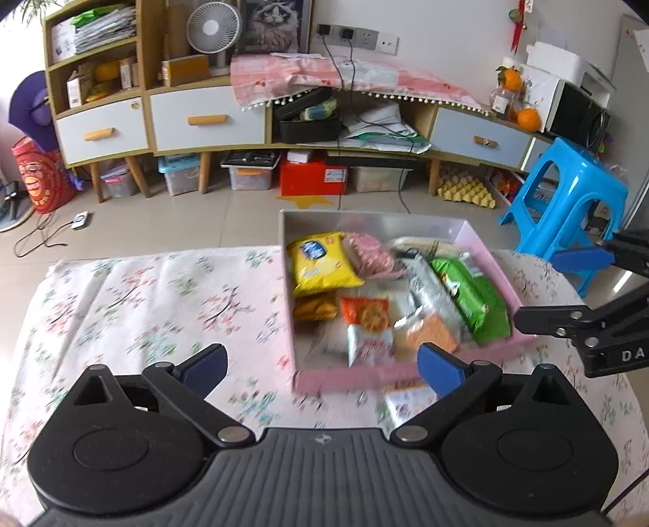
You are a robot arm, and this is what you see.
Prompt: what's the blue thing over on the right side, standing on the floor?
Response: a plastic stool

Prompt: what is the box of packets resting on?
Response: it's on a white cloth with a floral print.

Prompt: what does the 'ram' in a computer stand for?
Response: random access memory

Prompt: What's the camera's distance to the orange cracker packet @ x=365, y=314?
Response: 259 mm

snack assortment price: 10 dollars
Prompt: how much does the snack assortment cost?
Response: it costs 10 dollars.

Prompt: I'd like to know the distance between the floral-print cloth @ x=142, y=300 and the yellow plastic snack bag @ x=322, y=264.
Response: 194 mm

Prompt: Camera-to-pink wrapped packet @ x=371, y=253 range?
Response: 309 mm

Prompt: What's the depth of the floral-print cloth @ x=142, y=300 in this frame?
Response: 279 mm

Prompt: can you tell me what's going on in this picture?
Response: a robot's black grippers are in front of an open box of snack packets, with a cluttered wooden cabinet and a stool in the background.

